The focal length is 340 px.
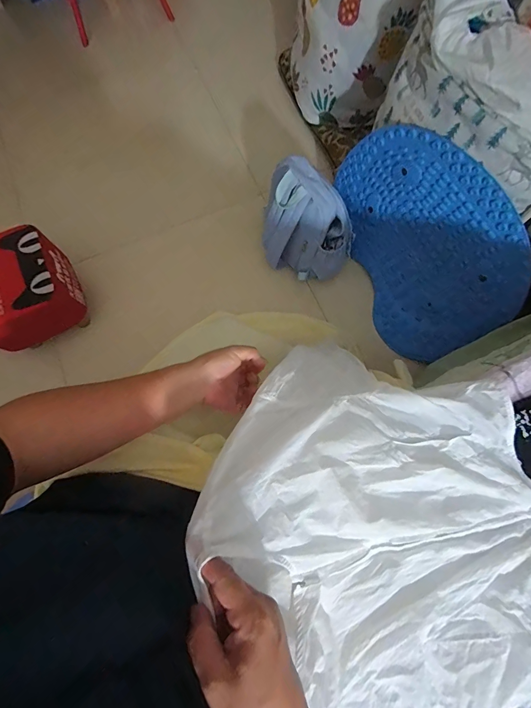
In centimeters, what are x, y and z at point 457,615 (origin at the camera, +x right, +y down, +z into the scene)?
(23.7, 32.4, 42.1)

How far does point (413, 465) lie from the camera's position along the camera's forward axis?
1.456ft

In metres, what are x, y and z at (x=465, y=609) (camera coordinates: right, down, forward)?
(0.248, 0.317, 0.421)

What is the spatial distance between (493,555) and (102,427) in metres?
0.507

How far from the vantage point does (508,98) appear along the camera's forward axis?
1.930ft

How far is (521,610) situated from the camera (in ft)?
1.393

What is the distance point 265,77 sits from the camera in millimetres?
1692

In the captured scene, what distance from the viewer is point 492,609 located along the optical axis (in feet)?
1.401

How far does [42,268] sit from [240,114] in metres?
1.499

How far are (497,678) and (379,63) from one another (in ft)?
4.469

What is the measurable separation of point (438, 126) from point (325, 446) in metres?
0.748

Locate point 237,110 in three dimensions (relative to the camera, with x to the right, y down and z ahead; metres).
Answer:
(-0.151, -1.307, 1.824)

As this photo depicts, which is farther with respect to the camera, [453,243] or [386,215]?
[386,215]

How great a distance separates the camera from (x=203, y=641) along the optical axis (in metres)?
0.249

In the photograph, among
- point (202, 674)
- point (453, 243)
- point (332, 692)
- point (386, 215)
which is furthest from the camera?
point (386, 215)

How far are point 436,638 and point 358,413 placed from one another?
28.5 cm

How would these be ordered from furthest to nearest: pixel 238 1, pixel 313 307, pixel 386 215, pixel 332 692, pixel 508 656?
pixel 238 1
pixel 313 307
pixel 386 215
pixel 508 656
pixel 332 692

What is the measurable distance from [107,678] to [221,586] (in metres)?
0.149

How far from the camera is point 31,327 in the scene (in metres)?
0.913

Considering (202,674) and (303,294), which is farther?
(303,294)

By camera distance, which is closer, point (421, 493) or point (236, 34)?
point (421, 493)

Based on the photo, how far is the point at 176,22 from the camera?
62.12 inches

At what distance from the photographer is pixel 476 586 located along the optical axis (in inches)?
16.47
